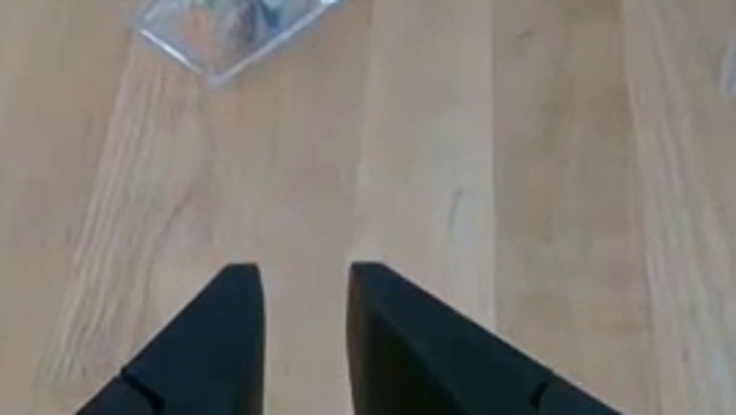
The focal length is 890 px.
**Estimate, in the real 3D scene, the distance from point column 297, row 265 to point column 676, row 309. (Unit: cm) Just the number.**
11.8

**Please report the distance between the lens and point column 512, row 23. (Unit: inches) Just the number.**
13.8

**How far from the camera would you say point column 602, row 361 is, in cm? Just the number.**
28.7

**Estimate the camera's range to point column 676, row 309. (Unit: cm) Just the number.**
29.7

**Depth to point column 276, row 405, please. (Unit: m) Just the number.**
0.275

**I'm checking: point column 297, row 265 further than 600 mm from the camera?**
nope

